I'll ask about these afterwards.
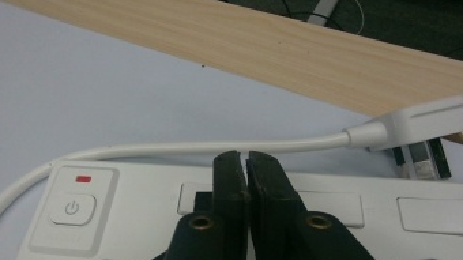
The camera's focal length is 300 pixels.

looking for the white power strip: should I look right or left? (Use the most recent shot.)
Left
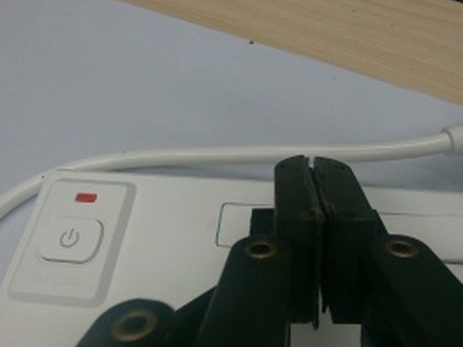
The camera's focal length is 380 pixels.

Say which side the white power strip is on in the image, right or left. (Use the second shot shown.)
Left
